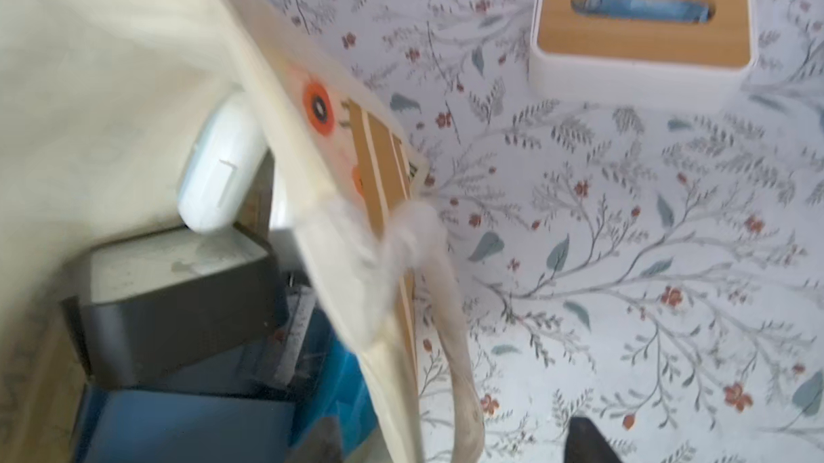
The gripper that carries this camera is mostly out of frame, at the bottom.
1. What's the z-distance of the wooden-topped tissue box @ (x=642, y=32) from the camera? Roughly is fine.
The wooden-topped tissue box sits about 382 millimetres away.
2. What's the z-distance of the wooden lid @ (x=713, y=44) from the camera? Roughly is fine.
The wooden lid sits about 369 millimetres away.
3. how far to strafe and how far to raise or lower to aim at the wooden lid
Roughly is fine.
That's 209 millimetres to the right and 20 millimetres up.
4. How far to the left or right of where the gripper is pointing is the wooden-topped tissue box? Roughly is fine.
Probably 156 millimetres to the right.
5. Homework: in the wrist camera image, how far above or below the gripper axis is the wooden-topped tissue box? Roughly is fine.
About 25 millimetres up.
